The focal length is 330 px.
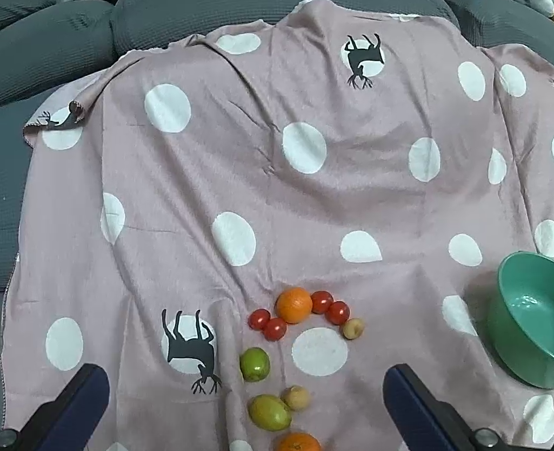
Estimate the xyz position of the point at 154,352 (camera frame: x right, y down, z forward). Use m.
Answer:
(-0.142, 0.145, 0.345)

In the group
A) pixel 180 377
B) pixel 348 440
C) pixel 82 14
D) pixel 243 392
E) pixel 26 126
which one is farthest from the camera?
pixel 82 14

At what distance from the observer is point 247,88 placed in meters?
0.422

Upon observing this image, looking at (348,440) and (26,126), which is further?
(26,126)

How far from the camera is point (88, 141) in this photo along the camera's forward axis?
1.377 ft

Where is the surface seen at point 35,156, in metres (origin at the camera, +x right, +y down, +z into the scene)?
(-0.356, -0.118, 0.395)

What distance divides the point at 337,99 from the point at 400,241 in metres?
0.242

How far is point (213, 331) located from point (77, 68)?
0.545 metres

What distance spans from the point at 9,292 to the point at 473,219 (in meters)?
0.777

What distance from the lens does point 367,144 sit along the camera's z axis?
0.457m

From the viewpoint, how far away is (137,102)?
0.407 m

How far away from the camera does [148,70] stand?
41.3cm

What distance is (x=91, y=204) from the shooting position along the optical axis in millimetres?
404

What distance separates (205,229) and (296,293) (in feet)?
0.467

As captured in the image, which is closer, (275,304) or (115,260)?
(115,260)

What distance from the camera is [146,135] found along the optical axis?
1.355 ft

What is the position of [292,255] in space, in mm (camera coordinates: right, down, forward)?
(22, 41, 458)

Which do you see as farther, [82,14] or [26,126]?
[82,14]

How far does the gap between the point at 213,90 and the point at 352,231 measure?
0.290 metres

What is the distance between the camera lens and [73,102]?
1.246 feet

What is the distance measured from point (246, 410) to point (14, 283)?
371mm

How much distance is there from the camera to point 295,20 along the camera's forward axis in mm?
474

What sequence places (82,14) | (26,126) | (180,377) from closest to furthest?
(180,377)
(26,126)
(82,14)
